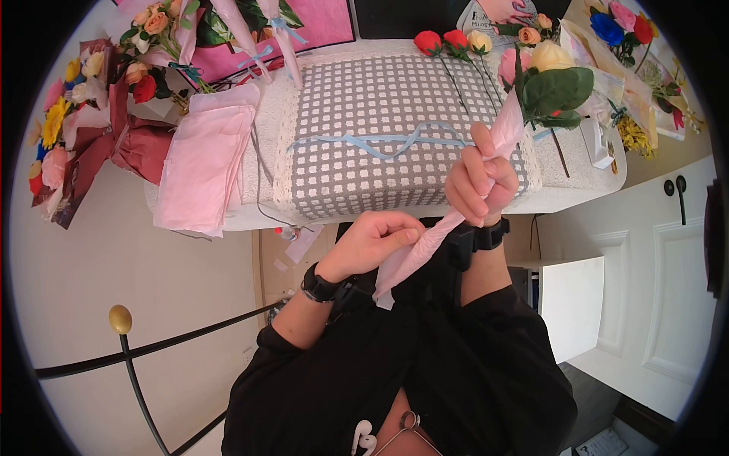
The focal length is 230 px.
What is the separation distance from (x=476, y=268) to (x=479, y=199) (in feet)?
0.47

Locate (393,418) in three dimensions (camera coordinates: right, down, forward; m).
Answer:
(0.025, 0.171, 0.174)

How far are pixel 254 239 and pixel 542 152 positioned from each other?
1.37 meters

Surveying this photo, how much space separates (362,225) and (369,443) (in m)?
0.23

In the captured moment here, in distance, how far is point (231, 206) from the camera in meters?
0.37

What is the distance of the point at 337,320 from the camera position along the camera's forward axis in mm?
396

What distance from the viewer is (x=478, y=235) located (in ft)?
0.92

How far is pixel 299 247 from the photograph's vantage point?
1279 millimetres

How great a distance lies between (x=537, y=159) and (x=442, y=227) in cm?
28.3

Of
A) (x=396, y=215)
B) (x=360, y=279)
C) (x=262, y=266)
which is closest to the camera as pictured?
(x=396, y=215)

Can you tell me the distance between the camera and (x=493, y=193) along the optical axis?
22.7 centimetres

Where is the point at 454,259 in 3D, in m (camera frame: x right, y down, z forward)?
(0.118, 0.027, 0.299)

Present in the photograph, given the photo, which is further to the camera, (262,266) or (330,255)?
(262,266)

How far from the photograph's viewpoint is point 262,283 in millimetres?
1274

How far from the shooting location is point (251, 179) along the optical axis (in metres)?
0.38

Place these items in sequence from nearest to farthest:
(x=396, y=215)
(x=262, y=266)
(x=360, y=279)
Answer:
(x=396, y=215), (x=360, y=279), (x=262, y=266)

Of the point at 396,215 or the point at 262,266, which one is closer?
the point at 396,215

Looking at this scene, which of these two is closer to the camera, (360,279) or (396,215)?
(396,215)

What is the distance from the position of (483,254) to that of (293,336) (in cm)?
30.6

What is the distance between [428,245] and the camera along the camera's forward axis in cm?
27.4

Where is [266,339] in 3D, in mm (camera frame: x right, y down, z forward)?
(-171, 171, 345)

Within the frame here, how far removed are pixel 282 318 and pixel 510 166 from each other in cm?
37.2

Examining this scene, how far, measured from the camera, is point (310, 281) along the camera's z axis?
30.0cm
